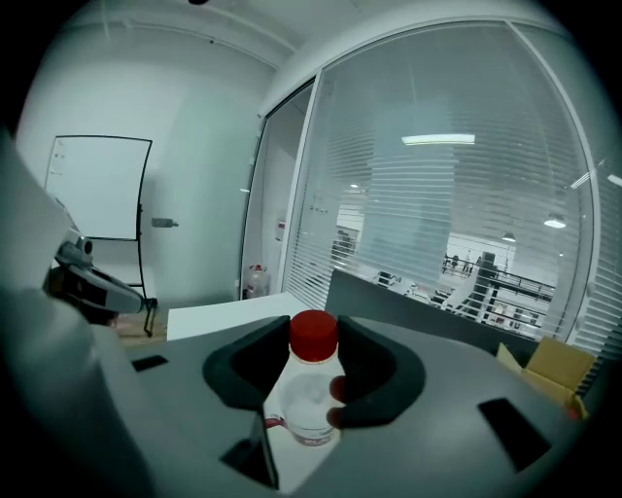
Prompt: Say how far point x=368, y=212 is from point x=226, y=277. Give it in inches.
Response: around 62.0 inches

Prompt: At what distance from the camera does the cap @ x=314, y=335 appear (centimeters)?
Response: around 8.6 centimeters

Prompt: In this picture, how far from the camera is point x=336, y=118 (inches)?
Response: around 25.4 inches

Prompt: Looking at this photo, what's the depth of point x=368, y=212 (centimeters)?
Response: around 55.3 centimeters

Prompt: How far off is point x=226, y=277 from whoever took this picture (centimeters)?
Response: around 147.7 centimeters

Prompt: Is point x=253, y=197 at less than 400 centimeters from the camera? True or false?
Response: true

